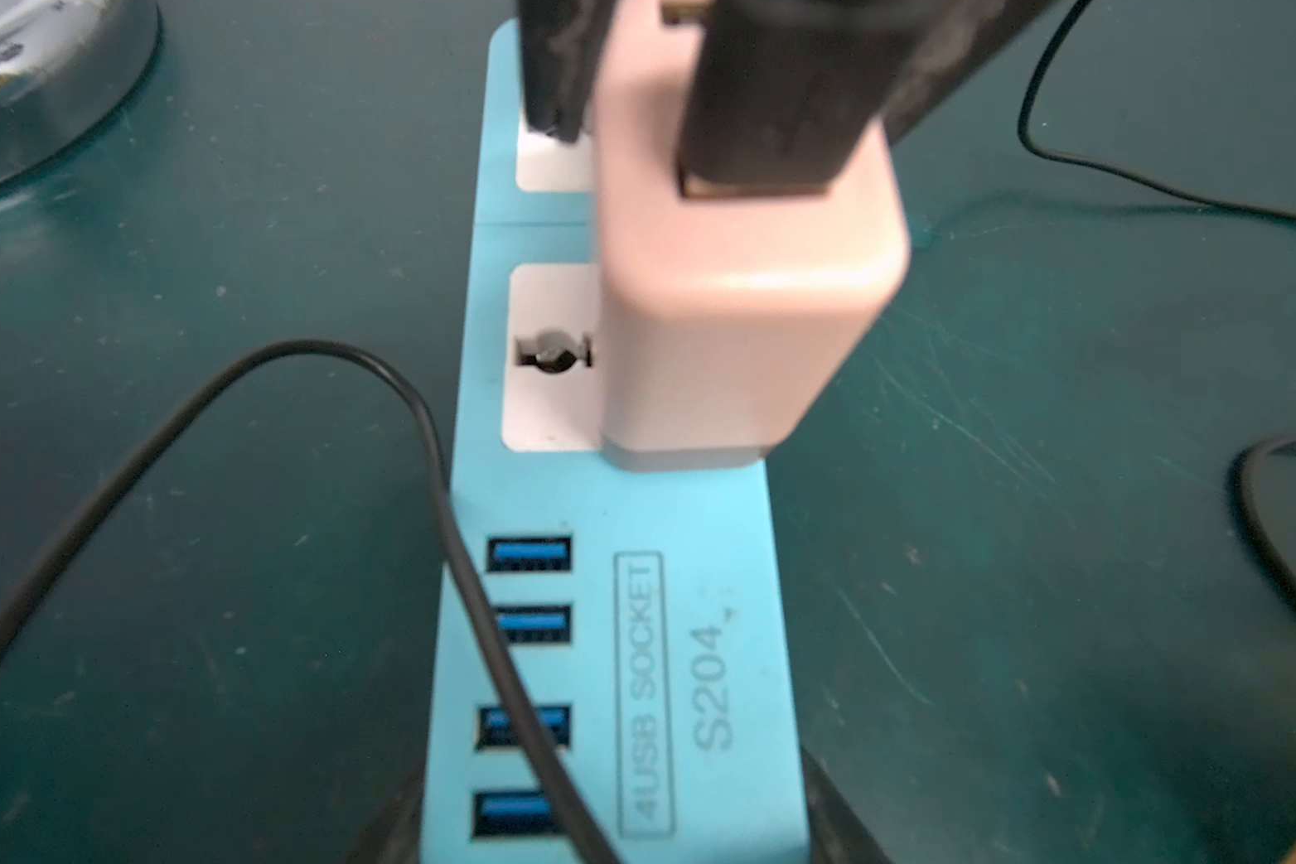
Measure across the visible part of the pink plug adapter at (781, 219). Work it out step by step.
Physical span ≈ 3.0 cm
Edges: (596, 223), (903, 218)
Span in pixels = √((903 − 596)² + (223 − 218)²) = 307 px
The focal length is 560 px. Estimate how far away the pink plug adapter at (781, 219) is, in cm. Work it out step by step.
Distance from the camera = focal length × physical span ÷ span in pixels = 560 × 3.0 ÷ 307 = 5.5 cm
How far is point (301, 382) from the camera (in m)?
0.122
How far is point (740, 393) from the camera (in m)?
0.064
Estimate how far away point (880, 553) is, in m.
0.114
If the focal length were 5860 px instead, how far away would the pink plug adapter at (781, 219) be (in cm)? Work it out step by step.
Distance from the camera = focal length × physical span ÷ span in pixels = 5860 × 3.0 ÷ 307 = 57.3 cm
